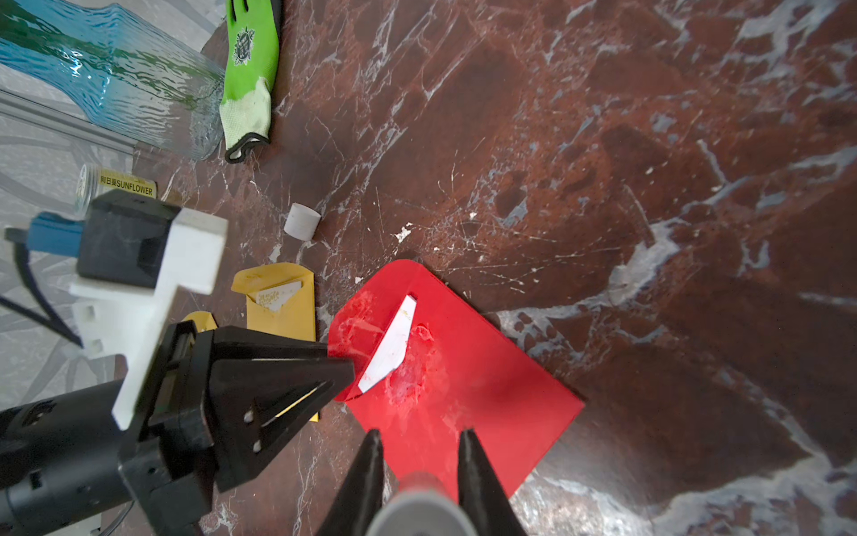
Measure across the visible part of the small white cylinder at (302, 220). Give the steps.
Actual span ≈ 2.6 cm
Endpoints: (295, 238), (308, 207)
Apparent span = √((308 − 295)² + (238 − 207)²) = 34 px
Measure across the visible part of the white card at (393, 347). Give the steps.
Actual span ≈ 6.0 cm
Endpoints: (371, 388), (415, 308)
Apparent span = √((415 − 371)² + (388 − 308)²) = 91 px
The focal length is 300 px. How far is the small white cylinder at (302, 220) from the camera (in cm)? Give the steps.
Depth = focal length × actual span / apparent span = 300 × 2.6 / 34 = 22.9 cm
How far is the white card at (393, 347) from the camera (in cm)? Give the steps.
Depth = focal length × actual span / apparent span = 300 × 6.0 / 91 = 19.8 cm
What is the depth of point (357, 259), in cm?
23.2
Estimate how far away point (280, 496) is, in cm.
25.4
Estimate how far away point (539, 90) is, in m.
0.17
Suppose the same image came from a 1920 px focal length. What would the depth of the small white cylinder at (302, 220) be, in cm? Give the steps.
Depth = focal length × actual span / apparent span = 1920 × 2.6 / 34 = 146.8 cm
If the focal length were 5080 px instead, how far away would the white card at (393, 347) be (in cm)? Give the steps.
Depth = focal length × actual span / apparent span = 5080 × 6.0 / 91 = 334.9 cm
